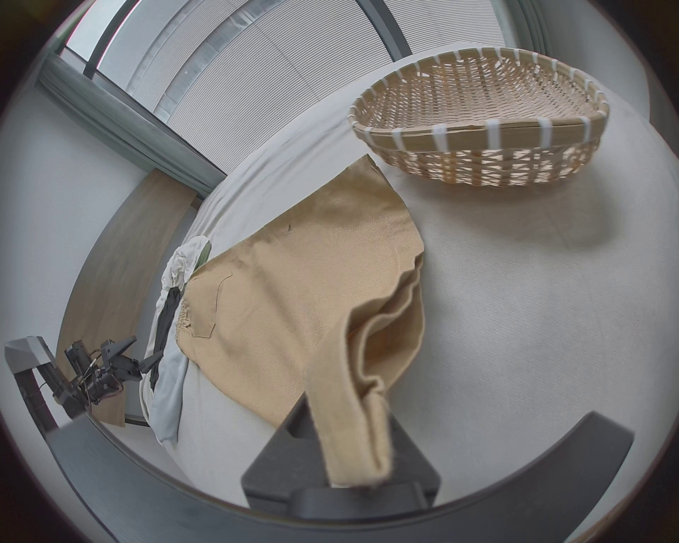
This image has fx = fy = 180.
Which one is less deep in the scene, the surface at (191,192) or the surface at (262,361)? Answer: the surface at (262,361)
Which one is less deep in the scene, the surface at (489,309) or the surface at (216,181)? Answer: the surface at (489,309)
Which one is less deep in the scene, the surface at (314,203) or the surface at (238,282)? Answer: the surface at (314,203)
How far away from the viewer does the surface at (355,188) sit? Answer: 6.6 inches
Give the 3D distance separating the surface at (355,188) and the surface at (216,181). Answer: 54.2 inches
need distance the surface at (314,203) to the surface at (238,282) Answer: 5.9 inches
